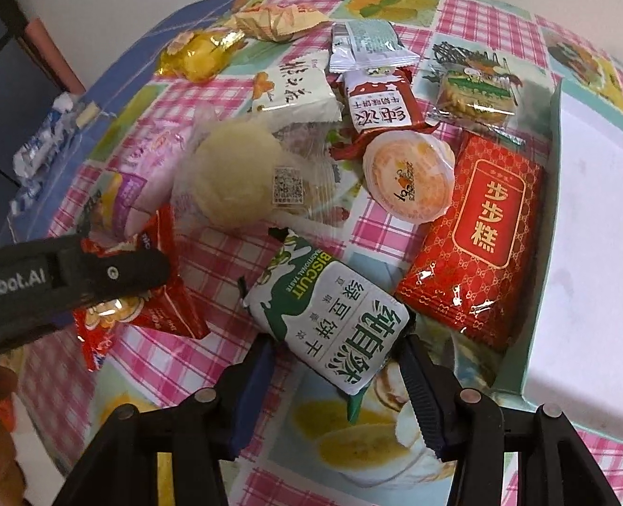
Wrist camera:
What depth would a depth sensor at the camera report for the green biscuit packet located at (330,313)?
Around 11.1 cm
What's the depth of the red packet located at (476,238) in this frame?
Around 12.2 cm
What's the camera's distance to the surface at (298,190)?
Around 13.2 cm
What's the camera's distance to the surface at (475,252)?
Around 12.0 cm
I'm trying to figure out if the surface at (233,254) or the surface at (145,64) is closer to the camera. Which?
The surface at (233,254)
